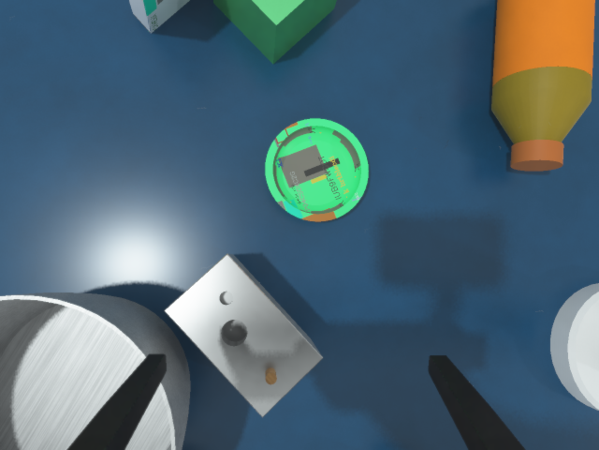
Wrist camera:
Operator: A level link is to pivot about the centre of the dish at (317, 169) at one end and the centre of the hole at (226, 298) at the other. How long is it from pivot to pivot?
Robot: 97 mm.
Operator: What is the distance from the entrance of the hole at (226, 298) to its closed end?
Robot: 6 mm.
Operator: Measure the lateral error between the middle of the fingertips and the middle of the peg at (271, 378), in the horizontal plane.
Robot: 23 mm.
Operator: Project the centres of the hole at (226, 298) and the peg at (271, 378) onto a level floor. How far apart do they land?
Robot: 46 mm.
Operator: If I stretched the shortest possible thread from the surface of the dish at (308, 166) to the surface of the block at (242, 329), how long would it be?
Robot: 44 mm.
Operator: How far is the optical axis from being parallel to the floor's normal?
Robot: 7°.
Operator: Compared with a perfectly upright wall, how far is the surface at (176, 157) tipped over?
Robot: 90°.
